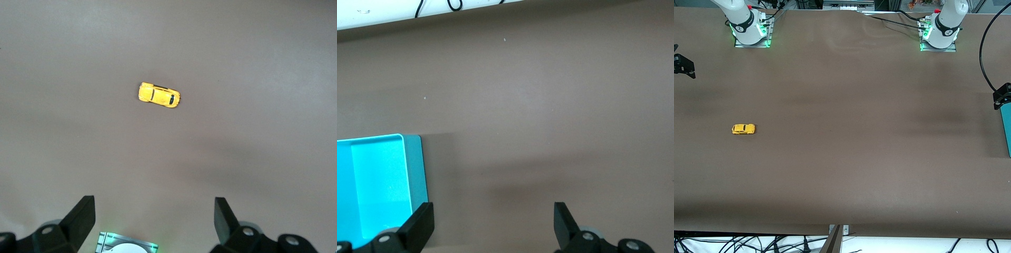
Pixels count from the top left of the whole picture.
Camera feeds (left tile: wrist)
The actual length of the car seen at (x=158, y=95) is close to 10.8 centimetres.
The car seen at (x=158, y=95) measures 4.5 centimetres across.
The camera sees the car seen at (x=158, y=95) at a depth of 50.8 centimetres.
